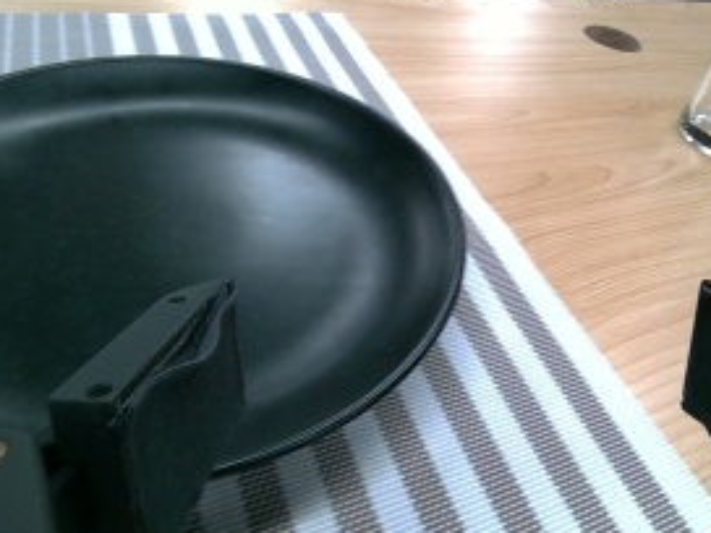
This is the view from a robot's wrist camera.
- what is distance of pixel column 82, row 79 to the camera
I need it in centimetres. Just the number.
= 26.0
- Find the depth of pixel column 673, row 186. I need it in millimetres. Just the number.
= 301
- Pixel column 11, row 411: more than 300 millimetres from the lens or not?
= No
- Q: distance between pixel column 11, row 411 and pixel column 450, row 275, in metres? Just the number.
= 0.134
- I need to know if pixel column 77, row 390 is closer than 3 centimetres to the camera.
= No
